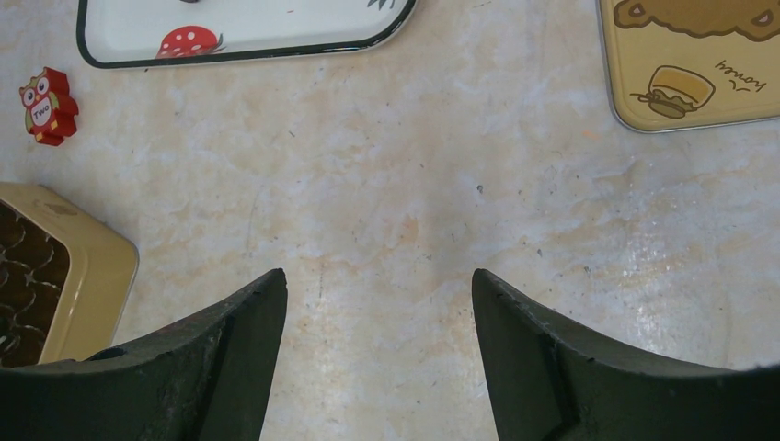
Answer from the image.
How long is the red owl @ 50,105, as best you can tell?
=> 7.7 cm.
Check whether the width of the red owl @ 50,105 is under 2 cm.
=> Nope.
